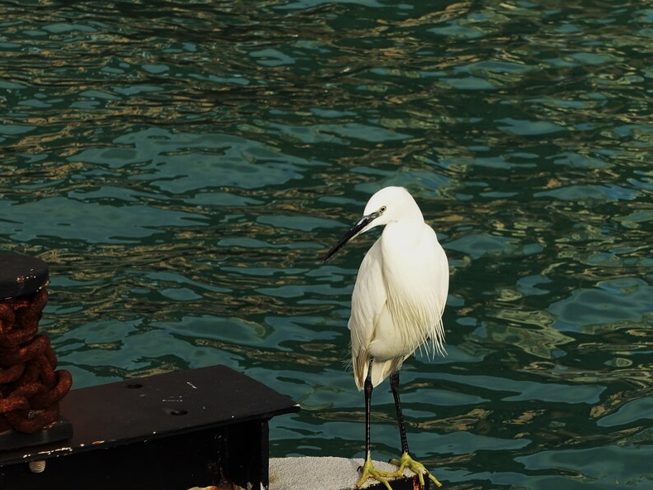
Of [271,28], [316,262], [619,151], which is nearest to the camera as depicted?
[316,262]

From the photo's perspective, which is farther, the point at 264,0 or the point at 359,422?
the point at 264,0

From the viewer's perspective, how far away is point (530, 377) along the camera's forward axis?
16338 millimetres

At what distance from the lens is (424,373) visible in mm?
16564

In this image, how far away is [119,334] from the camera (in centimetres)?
1700

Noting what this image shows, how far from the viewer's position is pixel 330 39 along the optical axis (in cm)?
2628

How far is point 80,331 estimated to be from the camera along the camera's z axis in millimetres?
17046

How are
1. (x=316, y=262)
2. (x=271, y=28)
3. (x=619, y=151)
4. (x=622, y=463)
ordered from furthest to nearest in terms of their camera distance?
1. (x=271, y=28)
2. (x=619, y=151)
3. (x=316, y=262)
4. (x=622, y=463)

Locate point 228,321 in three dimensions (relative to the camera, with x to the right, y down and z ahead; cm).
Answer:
(-61, 48, 1743)

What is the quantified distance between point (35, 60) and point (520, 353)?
9088 millimetres

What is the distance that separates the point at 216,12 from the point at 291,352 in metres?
11.0

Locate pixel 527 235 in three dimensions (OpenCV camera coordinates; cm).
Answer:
(143, -7, 1985)

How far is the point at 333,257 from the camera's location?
19.4 m

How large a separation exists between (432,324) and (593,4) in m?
16.9

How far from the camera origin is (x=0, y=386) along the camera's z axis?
926 centimetres

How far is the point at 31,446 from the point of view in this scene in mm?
9428

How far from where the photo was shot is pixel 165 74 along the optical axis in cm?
2468

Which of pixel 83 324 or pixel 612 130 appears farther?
pixel 612 130

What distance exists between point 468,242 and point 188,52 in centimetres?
656

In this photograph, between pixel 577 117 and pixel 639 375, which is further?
pixel 577 117

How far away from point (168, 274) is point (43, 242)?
1061 mm

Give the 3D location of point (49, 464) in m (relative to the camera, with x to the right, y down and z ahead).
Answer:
(-0.98, 0.78, 9.87)

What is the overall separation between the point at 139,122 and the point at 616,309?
6.15 meters
